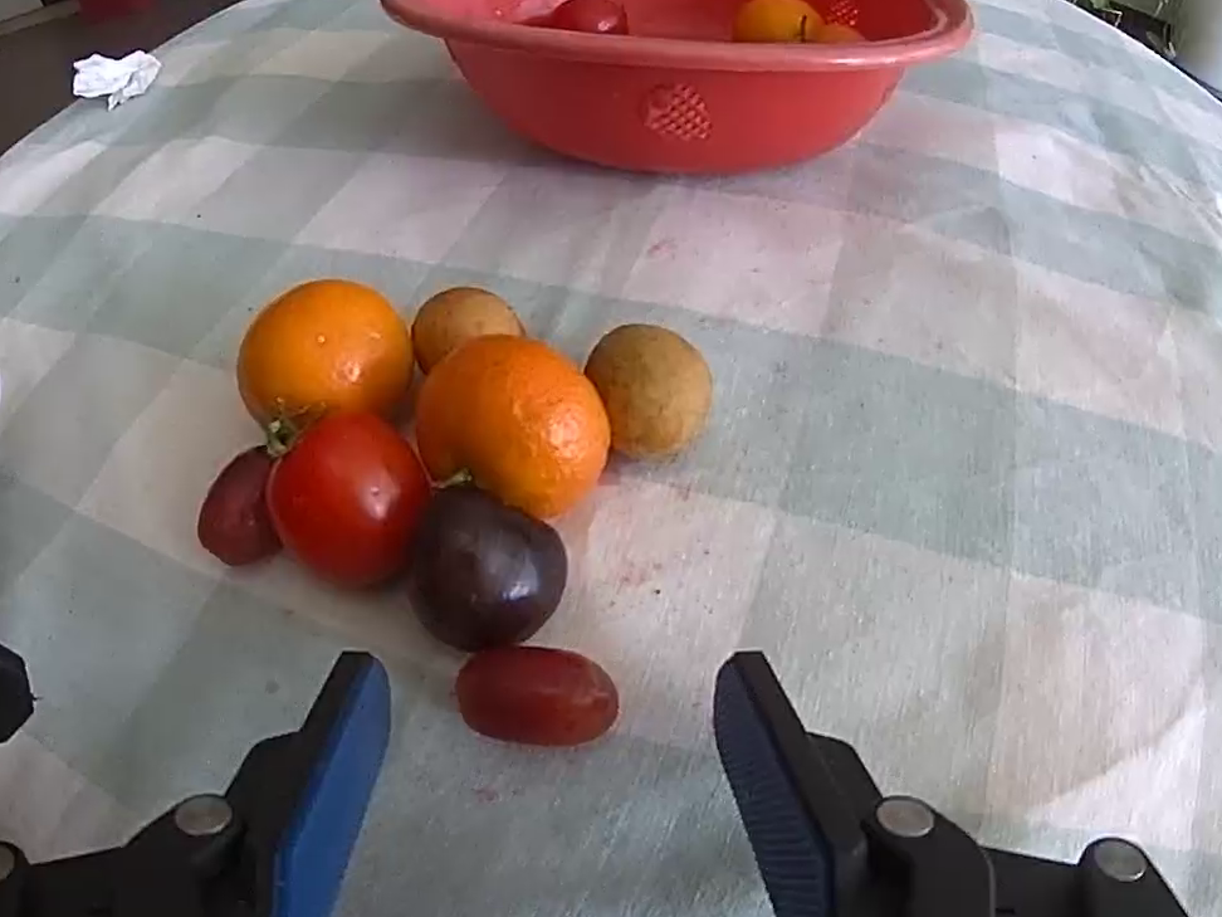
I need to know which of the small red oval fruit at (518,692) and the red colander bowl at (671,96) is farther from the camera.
The red colander bowl lies farther out.
